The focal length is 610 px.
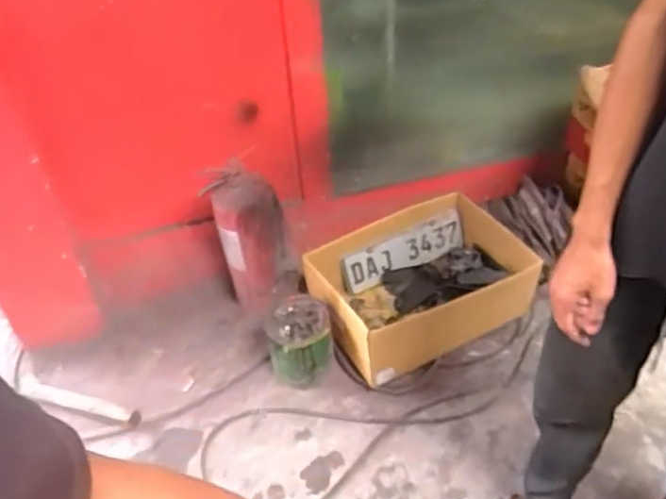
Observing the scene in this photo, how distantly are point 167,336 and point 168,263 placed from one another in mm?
189

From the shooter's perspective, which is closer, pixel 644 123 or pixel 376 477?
pixel 644 123

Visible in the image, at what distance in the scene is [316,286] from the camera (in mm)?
1526

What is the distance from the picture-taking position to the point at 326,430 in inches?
58.16

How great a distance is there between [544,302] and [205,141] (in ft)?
3.28

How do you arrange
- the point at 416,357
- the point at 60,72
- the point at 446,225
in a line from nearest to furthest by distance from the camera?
the point at 60,72 < the point at 416,357 < the point at 446,225

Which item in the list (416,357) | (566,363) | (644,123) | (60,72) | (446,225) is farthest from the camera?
(446,225)

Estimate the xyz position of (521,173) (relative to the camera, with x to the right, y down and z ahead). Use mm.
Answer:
(570, -235, 1840)

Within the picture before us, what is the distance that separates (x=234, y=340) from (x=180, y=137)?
1.784 feet

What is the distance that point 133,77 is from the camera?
4.543 ft

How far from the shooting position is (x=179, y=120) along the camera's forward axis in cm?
150.8

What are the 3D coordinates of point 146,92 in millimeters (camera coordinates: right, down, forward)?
(-445, -375, 1426)

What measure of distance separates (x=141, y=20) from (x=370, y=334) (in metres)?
0.88

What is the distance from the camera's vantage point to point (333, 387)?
5.052 ft

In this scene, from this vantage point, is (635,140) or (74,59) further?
(74,59)

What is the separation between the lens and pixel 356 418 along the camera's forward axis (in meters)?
1.49

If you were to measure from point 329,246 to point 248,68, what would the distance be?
51.0 centimetres

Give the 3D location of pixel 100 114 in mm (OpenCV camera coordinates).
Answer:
(-546, -318, 1405)

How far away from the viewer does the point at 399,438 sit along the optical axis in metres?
1.44

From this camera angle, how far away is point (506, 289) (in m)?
1.44

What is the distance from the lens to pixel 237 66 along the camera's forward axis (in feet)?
4.88

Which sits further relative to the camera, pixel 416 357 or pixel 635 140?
pixel 416 357

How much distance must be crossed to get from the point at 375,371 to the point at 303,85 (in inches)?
28.47
